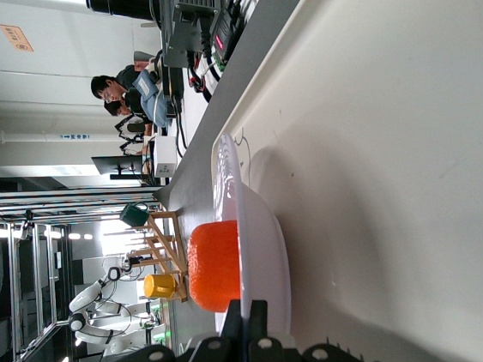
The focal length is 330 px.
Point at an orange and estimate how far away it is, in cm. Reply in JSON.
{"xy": [214, 265], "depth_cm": 21.0}
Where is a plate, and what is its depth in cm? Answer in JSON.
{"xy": [273, 250], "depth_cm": 17.9}
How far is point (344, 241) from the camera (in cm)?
16.4
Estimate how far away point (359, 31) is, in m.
0.146
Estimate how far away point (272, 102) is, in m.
0.245
